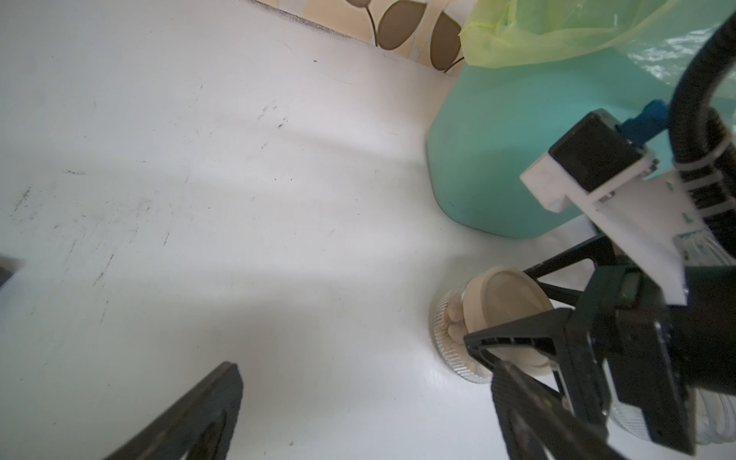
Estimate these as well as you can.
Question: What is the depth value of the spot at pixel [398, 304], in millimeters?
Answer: 249 mm

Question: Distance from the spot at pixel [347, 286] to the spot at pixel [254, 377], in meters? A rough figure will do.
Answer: 0.10 m

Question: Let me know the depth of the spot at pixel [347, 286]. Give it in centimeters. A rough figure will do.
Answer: 24 cm

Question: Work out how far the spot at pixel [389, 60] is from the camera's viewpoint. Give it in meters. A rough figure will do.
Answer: 0.49 m

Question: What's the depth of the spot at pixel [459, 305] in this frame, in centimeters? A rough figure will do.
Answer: 23 cm

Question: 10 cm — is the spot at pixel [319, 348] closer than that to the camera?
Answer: no

